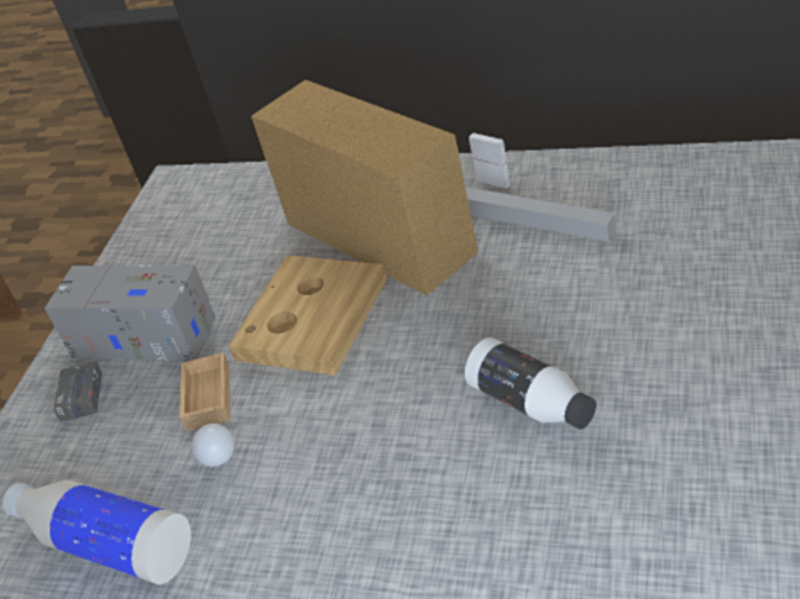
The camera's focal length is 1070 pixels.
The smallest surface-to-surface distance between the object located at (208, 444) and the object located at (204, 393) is 0.027 m.
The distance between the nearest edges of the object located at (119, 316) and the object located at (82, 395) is 0.021 m.
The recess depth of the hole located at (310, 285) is 0.016 m.
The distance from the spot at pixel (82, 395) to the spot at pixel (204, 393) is 0.129 m.
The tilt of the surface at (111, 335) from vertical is 0°.
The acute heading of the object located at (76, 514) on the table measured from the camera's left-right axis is 25°.
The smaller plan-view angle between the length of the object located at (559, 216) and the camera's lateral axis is 30°.
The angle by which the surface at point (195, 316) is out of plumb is 0°.
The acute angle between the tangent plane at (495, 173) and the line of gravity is 0°.
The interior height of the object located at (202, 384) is 0.016 m.
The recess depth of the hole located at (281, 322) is 0.014 m.
